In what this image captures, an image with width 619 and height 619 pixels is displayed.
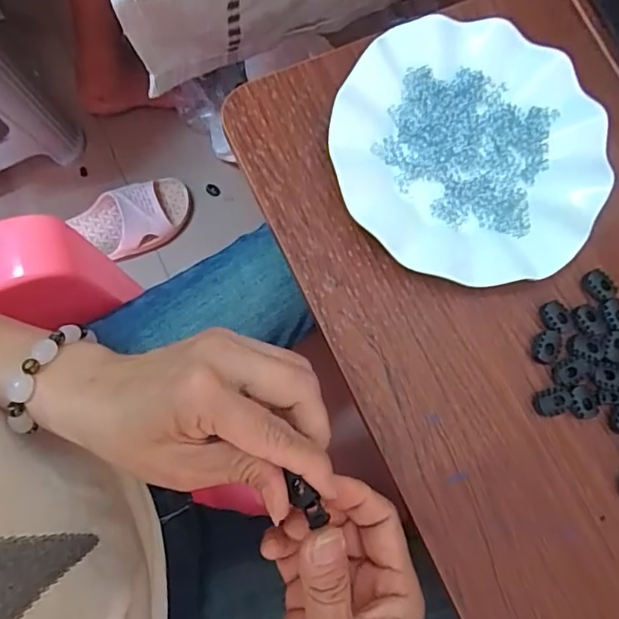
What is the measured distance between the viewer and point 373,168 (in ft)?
1.167

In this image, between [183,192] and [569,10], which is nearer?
[569,10]

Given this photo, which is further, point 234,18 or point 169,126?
point 169,126

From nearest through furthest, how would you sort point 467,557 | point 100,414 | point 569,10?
point 100,414
point 467,557
point 569,10

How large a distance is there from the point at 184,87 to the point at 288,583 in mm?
768

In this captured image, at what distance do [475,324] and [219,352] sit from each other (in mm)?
190

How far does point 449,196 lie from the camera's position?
1.179 feet

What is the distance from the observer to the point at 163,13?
1.457ft

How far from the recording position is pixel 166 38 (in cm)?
47.5

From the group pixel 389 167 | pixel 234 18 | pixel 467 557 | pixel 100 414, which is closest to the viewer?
pixel 100 414

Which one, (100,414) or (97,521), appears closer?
(100,414)

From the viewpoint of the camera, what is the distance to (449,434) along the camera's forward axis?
1.110 ft

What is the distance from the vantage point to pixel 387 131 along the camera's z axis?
0.363m

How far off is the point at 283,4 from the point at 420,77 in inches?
7.94

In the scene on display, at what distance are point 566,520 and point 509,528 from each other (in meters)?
0.038

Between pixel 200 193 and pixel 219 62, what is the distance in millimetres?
362

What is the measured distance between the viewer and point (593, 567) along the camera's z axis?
0.324m

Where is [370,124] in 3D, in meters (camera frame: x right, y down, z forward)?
(0.041, -0.124, 0.358)

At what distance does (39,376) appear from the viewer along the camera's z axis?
26.0 cm

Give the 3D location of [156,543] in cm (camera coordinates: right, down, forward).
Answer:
(-11.1, 17.0, 38.1)

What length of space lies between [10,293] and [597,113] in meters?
0.419

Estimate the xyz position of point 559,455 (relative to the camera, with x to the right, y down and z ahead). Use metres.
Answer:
(0.160, 0.093, 0.335)

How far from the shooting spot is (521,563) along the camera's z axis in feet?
1.042
